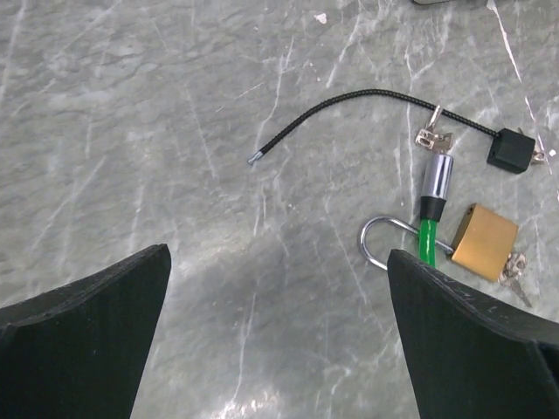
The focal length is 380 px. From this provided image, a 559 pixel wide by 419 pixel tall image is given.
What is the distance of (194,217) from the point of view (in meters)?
0.321

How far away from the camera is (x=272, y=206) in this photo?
328mm

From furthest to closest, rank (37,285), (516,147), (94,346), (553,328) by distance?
(516,147), (37,285), (94,346), (553,328)

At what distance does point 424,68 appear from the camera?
35.6cm

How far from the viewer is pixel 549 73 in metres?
0.366

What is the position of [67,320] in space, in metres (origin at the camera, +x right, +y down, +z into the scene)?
(-0.047, 0.025, 0.084)

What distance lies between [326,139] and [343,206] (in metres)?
0.063

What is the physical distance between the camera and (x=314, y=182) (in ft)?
1.093

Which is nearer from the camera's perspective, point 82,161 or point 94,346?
point 94,346

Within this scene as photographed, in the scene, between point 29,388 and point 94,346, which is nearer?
point 29,388

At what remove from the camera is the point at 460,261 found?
0.320 meters

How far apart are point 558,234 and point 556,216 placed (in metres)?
0.017

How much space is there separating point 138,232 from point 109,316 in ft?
0.739

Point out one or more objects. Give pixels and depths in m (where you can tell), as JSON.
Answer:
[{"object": "brass padlock", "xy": [484, 243], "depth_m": 0.322}, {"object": "silver shackle", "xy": [372, 250], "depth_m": 0.329}, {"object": "small black cable lock", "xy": [509, 150]}, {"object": "key", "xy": [516, 269], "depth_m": 0.332}]

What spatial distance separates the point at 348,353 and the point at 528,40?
35.6cm

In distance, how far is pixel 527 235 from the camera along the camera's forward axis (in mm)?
342

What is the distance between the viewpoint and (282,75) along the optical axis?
0.344 m

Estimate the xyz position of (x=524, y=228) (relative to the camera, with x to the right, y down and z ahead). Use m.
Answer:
(0.230, 0.018, 0.342)
